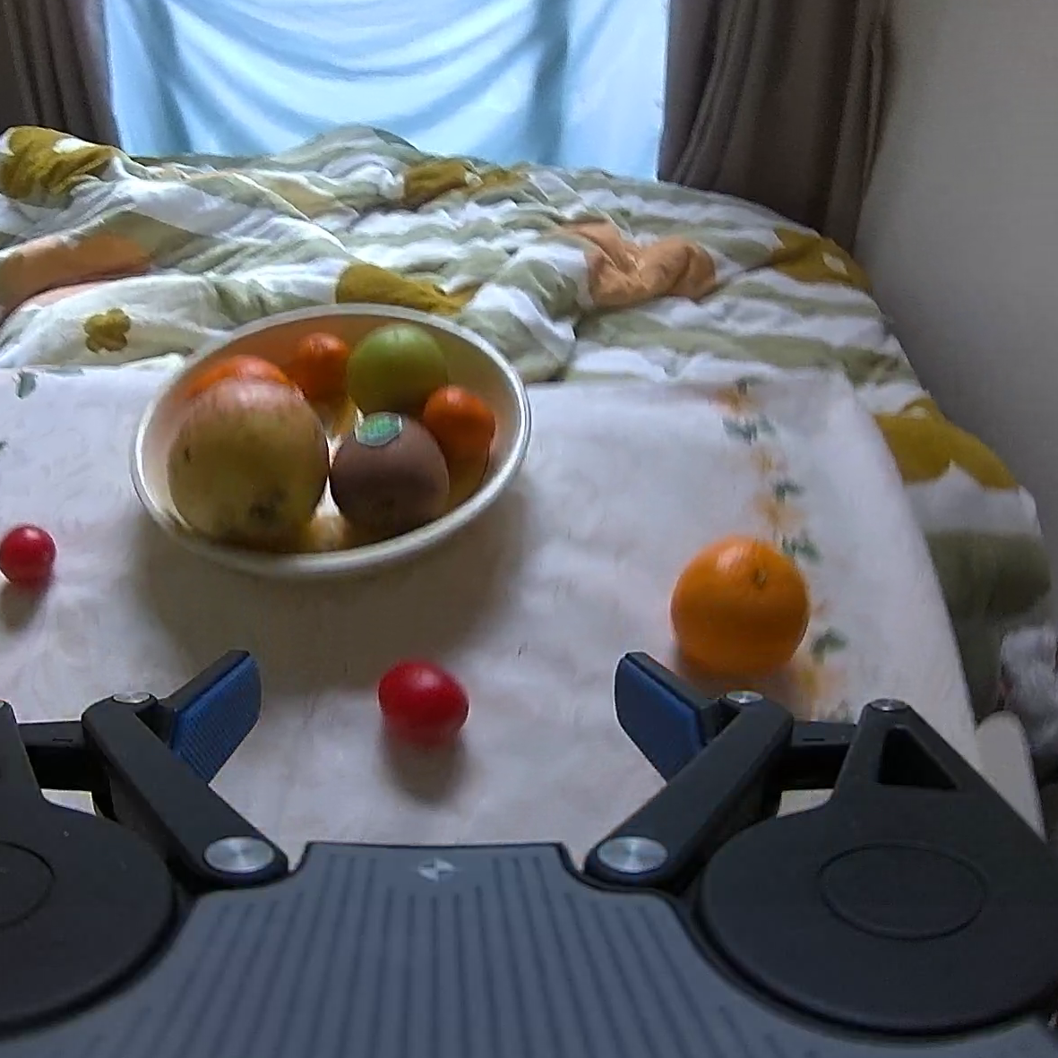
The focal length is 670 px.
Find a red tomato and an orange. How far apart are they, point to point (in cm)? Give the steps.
Red tomato: at (422, 701), depth ≈ 22.2 cm
Orange: at (740, 605), depth ≈ 22.4 cm
Gap across the image ≈ 12.0 cm
Depth gap = 22.4 - 22.2 = 0.2 cm
Distance = sqrt(gap across the image^2 + depth gap^2) = sqrt(12.0^2 + 0.2^2) = 12.0 cm
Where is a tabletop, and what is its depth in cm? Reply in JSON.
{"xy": [604, 509], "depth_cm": 31.1}
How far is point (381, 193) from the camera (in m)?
1.012
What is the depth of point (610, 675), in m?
0.250
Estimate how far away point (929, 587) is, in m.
0.256
